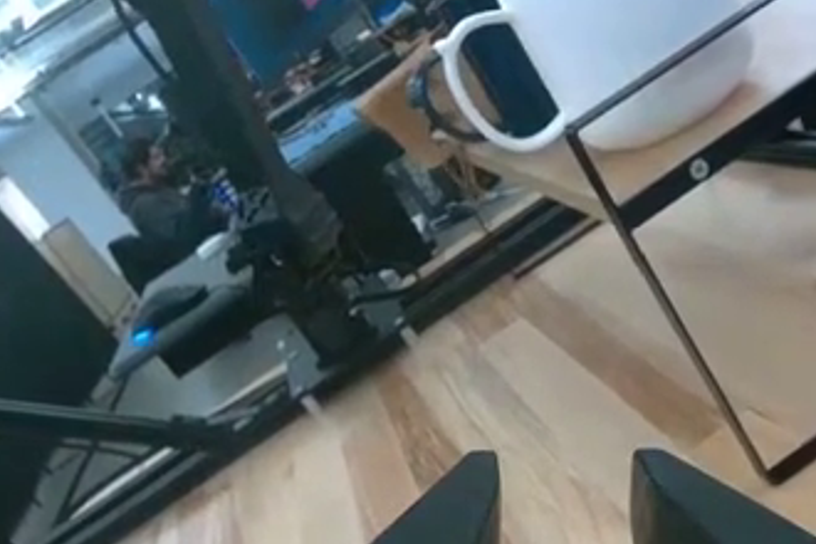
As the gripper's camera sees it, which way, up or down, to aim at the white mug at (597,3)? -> up
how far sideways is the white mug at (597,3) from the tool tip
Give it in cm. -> 3.0 right
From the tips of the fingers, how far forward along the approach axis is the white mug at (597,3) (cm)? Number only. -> 22.5
